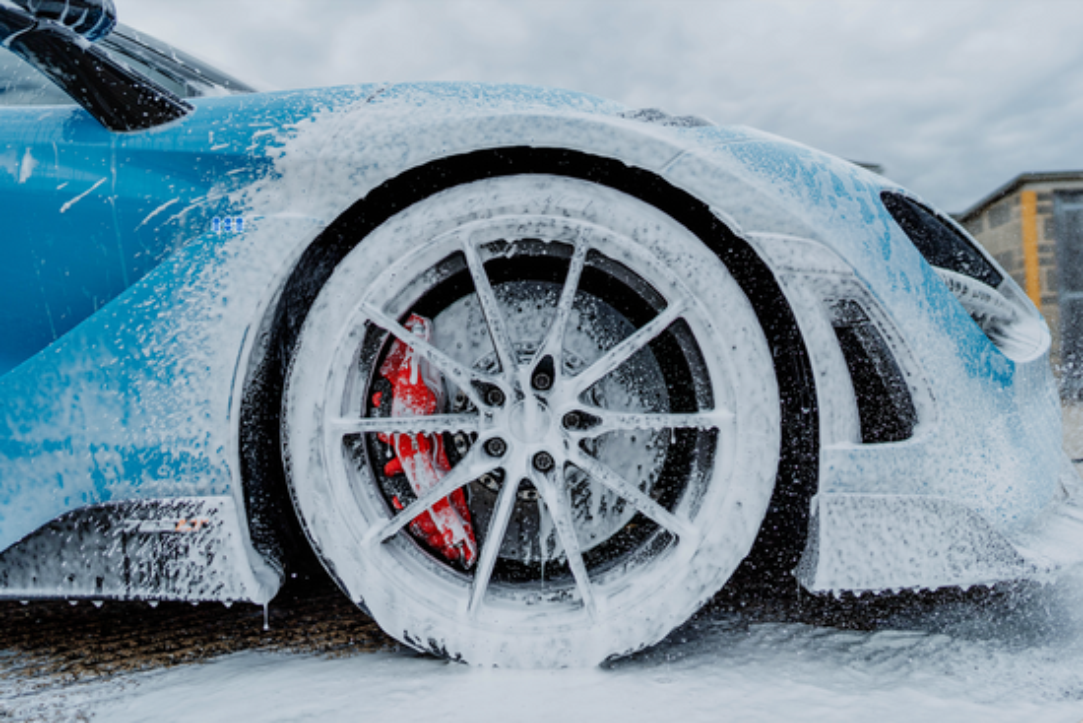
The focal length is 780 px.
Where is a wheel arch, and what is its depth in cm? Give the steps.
Location: (518, 162)
Opposite edges: (262, 328), (810, 363)
Size in the image = sqrt((810 - 262)^2 + (363 - 328)^2) = 549 px
Actual size ≈ 76.1 cm
Distance = focal length * actual size / size in the image = 780 * 76.1 / 549 = 108.1 cm
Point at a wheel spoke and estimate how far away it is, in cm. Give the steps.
Location: (650, 422)
Opposite edges: (568, 430), (731, 418)
Size in the image = sqrt((731 - 568)^2 + (430 - 418)^2) = 163 px
Actual size ≈ 21.5 cm
Distance = focal length * actual size / size in the image = 780 * 21.5 / 163 = 102.9 cm
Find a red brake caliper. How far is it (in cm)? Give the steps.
Location: (424, 450)
Opposite edges: (406, 322), (451, 560)
Size in the image = sqrt((451 - 406)^2 + (560 - 322)^2) = 242 px
Actual size ≈ 35.3 cm
Distance = focal length * actual size / size in the image = 780 * 35.3 / 242 = 113.8 cm
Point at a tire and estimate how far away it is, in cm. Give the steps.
Location: (534, 424)
Opposite edges: (377, 231), (696, 609)
Size in the image = sqrt((696 - 377)^2 + (609 - 231)^2) = 495 px
Actual size ≈ 65.7 cm
Distance = focal length * actual size / size in the image = 780 * 65.7 / 495 = 103.5 cm
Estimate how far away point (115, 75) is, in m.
1.05
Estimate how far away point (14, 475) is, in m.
1.01
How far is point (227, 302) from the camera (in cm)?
101.9
